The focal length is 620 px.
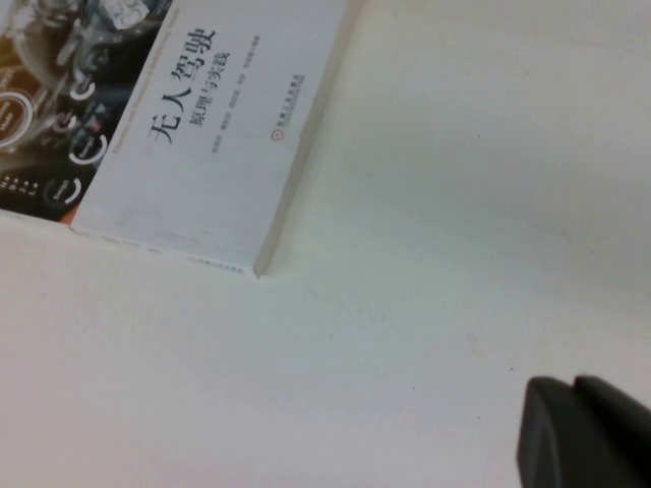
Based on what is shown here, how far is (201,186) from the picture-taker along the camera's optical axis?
0.327 m

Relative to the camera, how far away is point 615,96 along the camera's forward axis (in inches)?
12.15

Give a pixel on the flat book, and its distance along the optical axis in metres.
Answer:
[203,122], 0.342 metres

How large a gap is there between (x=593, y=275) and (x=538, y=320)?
33mm

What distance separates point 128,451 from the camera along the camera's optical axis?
0.961 feet

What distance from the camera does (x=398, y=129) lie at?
327mm

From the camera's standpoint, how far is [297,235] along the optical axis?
31.6 cm

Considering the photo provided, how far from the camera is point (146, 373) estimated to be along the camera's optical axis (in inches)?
12.01

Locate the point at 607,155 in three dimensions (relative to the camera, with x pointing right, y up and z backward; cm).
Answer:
(13.6, 4.9, -29.8)

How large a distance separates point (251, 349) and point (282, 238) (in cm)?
5.9

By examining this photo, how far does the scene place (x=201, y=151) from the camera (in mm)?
335

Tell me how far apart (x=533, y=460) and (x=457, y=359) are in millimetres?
169

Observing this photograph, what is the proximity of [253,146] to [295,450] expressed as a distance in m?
0.158

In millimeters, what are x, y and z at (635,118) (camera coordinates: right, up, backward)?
(151, 68, -302)

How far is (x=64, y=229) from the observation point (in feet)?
1.115
